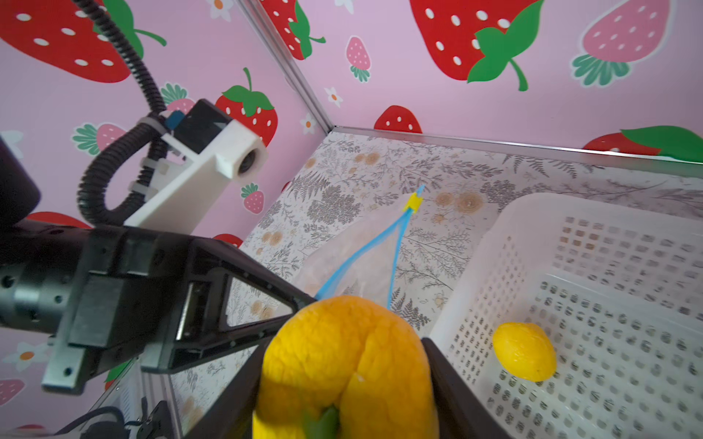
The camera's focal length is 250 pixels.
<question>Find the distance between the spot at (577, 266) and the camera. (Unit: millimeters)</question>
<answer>276</answer>
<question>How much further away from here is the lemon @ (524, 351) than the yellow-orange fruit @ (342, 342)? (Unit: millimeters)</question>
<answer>168</answer>
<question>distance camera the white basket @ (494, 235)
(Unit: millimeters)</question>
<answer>262</answer>
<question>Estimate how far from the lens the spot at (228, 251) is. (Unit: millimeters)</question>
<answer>149</answer>
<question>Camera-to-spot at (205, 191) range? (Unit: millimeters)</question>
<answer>158</answer>
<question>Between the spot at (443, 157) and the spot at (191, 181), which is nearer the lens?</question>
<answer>spot at (191, 181)</answer>
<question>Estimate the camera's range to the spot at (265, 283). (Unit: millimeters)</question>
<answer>150</answer>
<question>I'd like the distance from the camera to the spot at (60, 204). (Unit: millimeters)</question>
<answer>487</answer>
